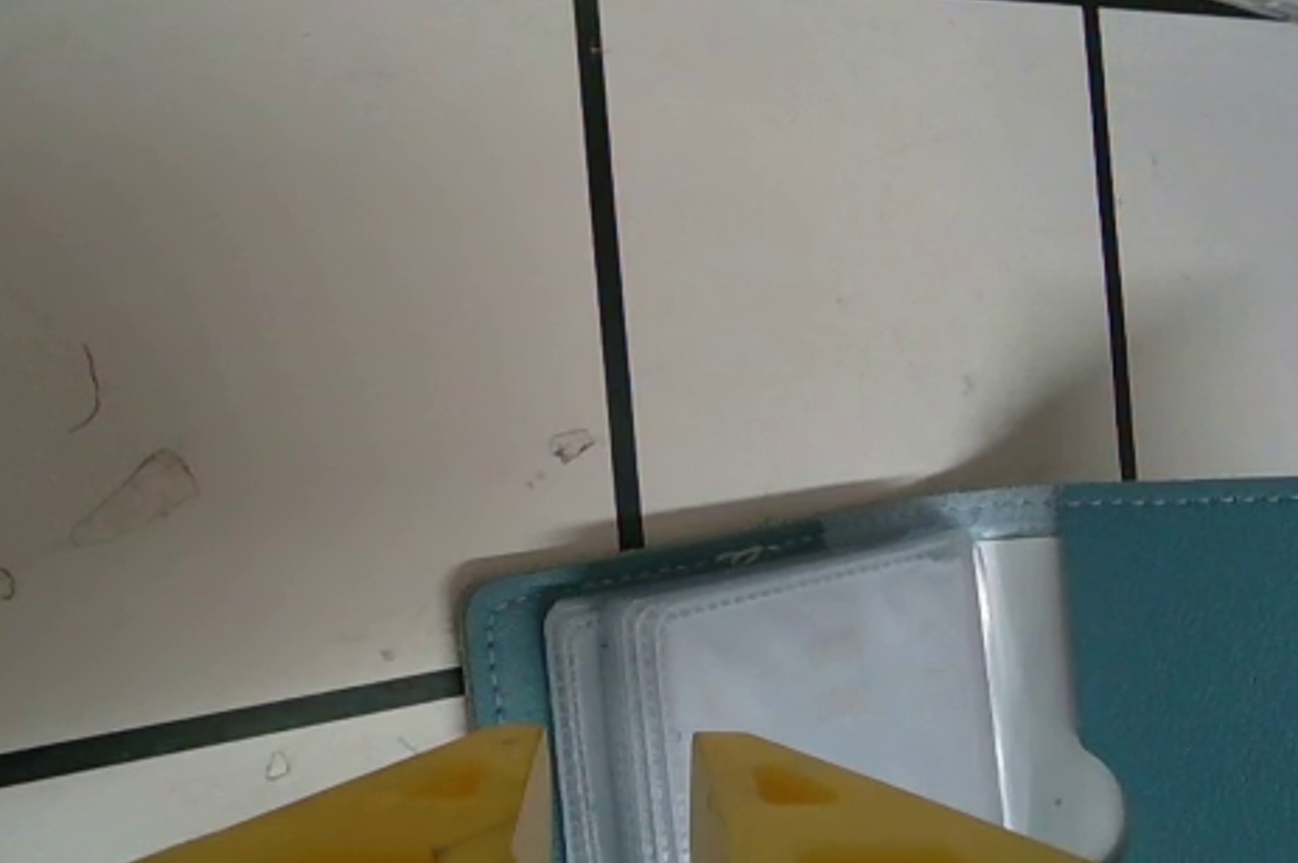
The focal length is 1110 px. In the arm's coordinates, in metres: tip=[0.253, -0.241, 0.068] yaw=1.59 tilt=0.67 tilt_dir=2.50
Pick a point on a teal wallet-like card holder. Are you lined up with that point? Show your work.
Teal wallet-like card holder: pixel (1293, 665)
Going straight down, the gripper lands at: (424, 655)
Error right in the picture ~ 0.115 m
Error up in the picture ~ -0.004 m
Picture right, in the arm's axes = (cos(yaw), sin(yaw)) = (cos(1.59), sin(1.59)) = (-0.019, 1.000)
Picture up, in the arm's axes = (-sin(yaw), cos(yaw)) = (-1.000, -0.019)
Move = error right * picture right + error up * picture up = 0.115 * (-0.019, 1.000) + (-0.004) * (-1.000, -0.019) = (0.002, 0.115) m
New position = tip + move = (0.253, -0.241) + (0.002, 0.115) = (0.255, -0.126) m
Length of the move = sqrt(0.002**2 + 0.115**2) = 0.115 m
Lined up (within 0.02 m)? 0.115 >= 0.02, so no
